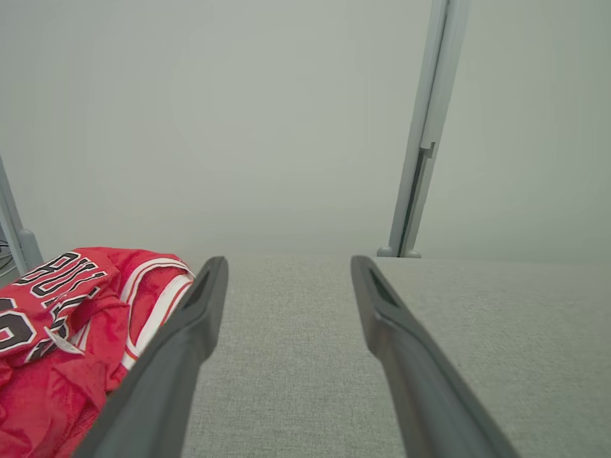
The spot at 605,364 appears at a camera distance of 0.282 metres.
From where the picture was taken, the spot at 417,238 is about 0.795 metres away.
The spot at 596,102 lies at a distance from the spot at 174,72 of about 0.891 metres.
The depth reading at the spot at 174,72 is 0.659 metres.
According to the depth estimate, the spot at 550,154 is 0.701 metres from the camera.
